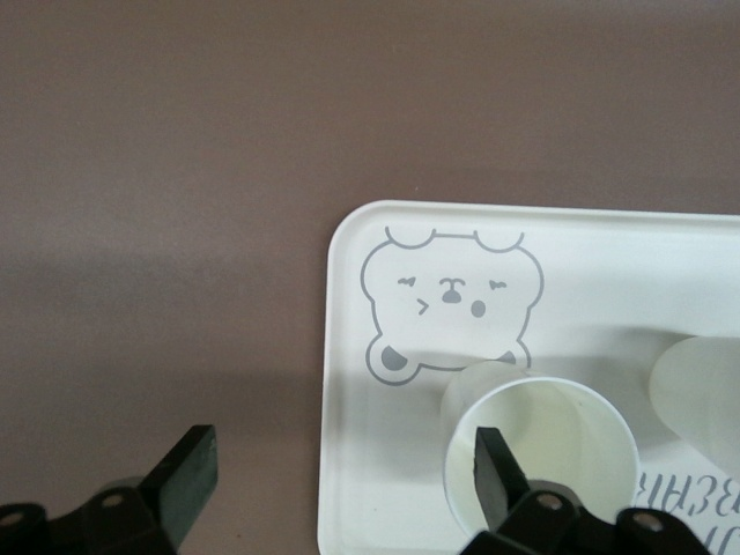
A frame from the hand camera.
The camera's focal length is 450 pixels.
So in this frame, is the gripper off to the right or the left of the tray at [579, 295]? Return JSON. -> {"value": "left"}
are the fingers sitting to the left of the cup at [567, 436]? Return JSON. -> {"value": true}
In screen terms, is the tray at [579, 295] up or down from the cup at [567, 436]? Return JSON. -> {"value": "up"}
